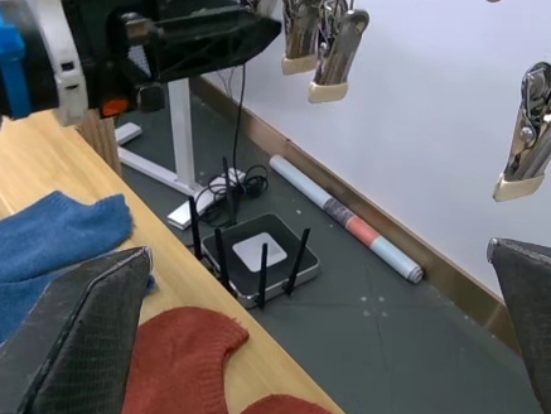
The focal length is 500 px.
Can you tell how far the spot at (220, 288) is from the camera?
About 38.4cm
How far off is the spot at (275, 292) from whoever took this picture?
About 117.7cm
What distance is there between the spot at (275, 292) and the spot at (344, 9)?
About 99.6cm
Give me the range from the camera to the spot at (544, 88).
About 17.2cm
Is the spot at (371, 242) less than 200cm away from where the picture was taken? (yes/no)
Yes
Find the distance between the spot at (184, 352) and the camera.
About 33.1cm
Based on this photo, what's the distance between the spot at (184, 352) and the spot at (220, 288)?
About 6.6cm
